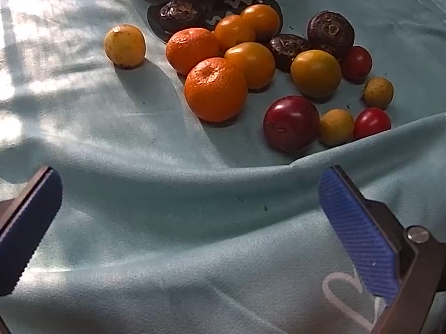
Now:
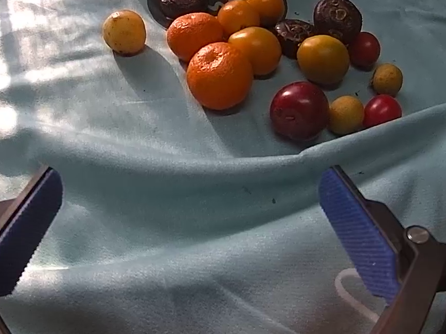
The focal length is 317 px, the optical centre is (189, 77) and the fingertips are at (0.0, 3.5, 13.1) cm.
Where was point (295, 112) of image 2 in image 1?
[286, 125]
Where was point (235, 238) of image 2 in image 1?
[228, 243]
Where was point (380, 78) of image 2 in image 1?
[371, 91]
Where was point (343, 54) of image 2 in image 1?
[335, 68]
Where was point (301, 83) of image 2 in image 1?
[293, 97]
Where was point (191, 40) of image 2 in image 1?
[189, 55]
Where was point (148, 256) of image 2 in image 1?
[146, 259]
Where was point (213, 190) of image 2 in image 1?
[208, 199]
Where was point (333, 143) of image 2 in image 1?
[322, 154]
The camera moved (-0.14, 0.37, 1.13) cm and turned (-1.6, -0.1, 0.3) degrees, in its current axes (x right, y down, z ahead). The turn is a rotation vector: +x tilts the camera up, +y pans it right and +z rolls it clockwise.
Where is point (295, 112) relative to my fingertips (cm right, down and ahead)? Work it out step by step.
In image 1: (286, 125)
Lens distortion: small
With the camera's turn undone = (286, 125) rotated by (1.6, 0.1, -0.3) degrees = (286, 115)
Shift in x = 286 - 295 = -9 px, too small to triangulate
Depth by eye ≈ 18.7 cm
Right of the camera ≈ 6.5 cm
Down from the camera ≈ 2.1 cm
From the fingertips = (right, down, depth) - fingertips = (6.5, 2.1, 18.7) - (0.0, 3.5, 13.1) = (6.5, -1.4, 5.6) cm
Between the fingers? no
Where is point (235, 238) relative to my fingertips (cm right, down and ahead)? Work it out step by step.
In image 1: (228, 243)
Lens distortion: too large to triangulate
Depth by eye ≈ 14.3 cm
Right of the camera ≈ 2.3 cm
Down from the camera ≈ 8.0 cm
From the fingertips = (right, down, depth) - fingertips = (2.3, 8.0, 14.3) - (0.0, 3.5, 13.1) = (2.3, 4.5, 1.2) cm
Between the fingers? no
